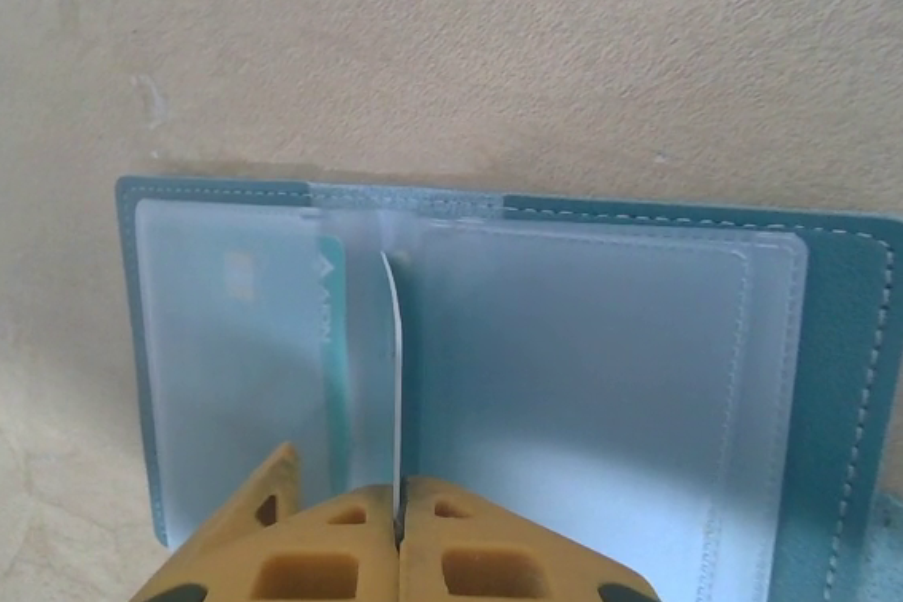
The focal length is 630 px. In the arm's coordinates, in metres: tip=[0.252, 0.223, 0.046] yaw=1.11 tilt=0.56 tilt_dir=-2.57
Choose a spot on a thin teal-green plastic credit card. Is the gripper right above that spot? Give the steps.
Thin teal-green plastic credit card: at (398, 421)
Going straight down, the gripper lands at: (477, 439)
Error right in the image ≈ -0.015 m
Error up in the image ≈ 0.001 m
Image right, in the arm's axes = (cos(yaw), sin(yaw)) = (cos(1.11), sin(1.11)) = (0.445, 0.896)
Image up, in the arm's axes = (-sin(yaw), cos(yaw)) = (-0.896, 0.445)
Move = error right * image right + error up * image up = -0.015 * (0.445, 0.896) + 0.001 * (-0.896, 0.445) = (-0.008, -0.013) m
Target = tip + move = (0.252, 0.223) + (-0.008, -0.013) = (0.244, 0.210) m
Length of the move = sqrt((-0.008)^2 + (-0.013)^2) = 0.015 m
Lined up (within 0.02 m)? 0.015 < 0.02, so yes
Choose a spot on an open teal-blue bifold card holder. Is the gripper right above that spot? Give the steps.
Open teal-blue bifold card holder: at (838, 386)
Going straight down, the gripper lands at: (477, 439)
Error right in the image ≈ 0.055 m
Error up in the image ≈ 0.020 m
Image right, in the arm's axes = (cos(yaw), sin(yaw)) = (cos(1.11), sin(1.11)) = (0.445, 0.896)
Image up, in the arm's axes = (-sin(yaw), cos(yaw)) = (-0.896, 0.445)
Move = error right * image right + error up * image up = 0.055 * (0.445, 0.896) + 0.020 * (-0.896, 0.445) = (0.007, 0.058) m
Target = tip + move = (0.252, 0.223) + (0.007, 0.058) = (0.259, 0.281) m
Length of the move = sqrt(0.007^2 + 0.058^2) = 0.058 m
Lined up (within 0.02 m)? 0.058 >= 0.02, so no
